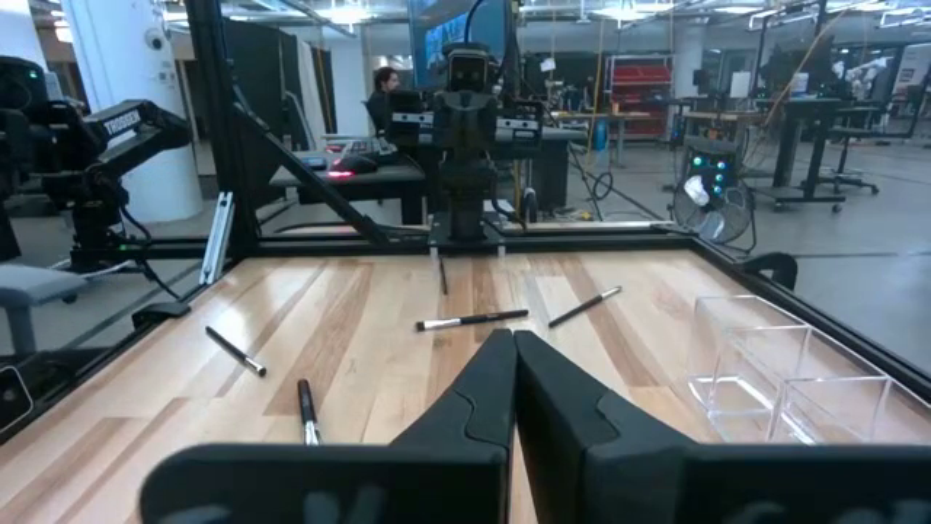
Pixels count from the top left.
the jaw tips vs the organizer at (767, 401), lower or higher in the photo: higher
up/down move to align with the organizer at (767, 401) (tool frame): down by 18.7 cm
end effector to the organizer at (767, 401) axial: 22.9 cm
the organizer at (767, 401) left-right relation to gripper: right
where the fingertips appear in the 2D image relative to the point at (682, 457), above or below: above
